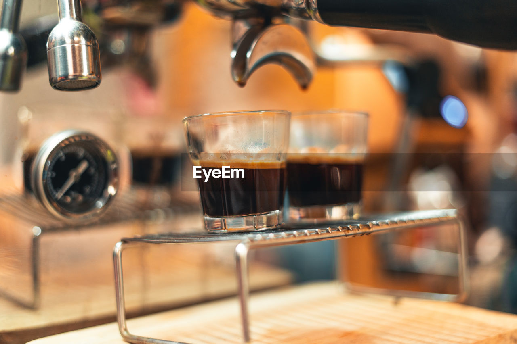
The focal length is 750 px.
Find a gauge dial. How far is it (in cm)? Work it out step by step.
Position in the image: (74, 175)
Endpoints: (72, 130), (77, 219)
Size in the image = sqrt((77 - 72)^2 + (219 - 130)^2) = 89 px
True size ≈ 5.8 cm
Distance from the camera = focal length * true size / size in the image = 750 * 5.8 / 89 = 48.9 cm
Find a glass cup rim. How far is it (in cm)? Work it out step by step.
Position in the image: (234, 113)
Endpoints: (183, 119), (289, 111)
Size in the image = sqrt((289 - 183)^2 + (119 - 111)^2) = 106 px
True size ≈ 5.9 cm
Distance from the camera = focal length * true size / size in the image = 750 * 5.9 / 106 = 41.7 cm
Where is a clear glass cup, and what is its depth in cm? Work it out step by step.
Position in the image: (240, 167)
Endpoints: (236, 112), (244, 230)
Size in the image = sqrt((244 - 236)^2 + (230 - 112)^2) = 118 px
True size ≈ 6.6 cm
Distance from the camera = focal length * true size / size in the image = 750 * 6.6 / 118 = 41.9 cm
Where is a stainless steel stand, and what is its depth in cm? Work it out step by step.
Position in the image: (294, 238)
Endpoints: (116, 277), (465, 230)
Size in the image = sqrt((465 - 116)^2 + (277 - 230)^2) = 352 px
True size ≈ 19.8 cm
Distance from the camera = focal length * true size / size in the image = 750 * 19.8 / 352 = 42.2 cm
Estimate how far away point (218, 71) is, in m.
0.638
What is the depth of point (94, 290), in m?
0.528
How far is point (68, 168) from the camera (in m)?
0.484
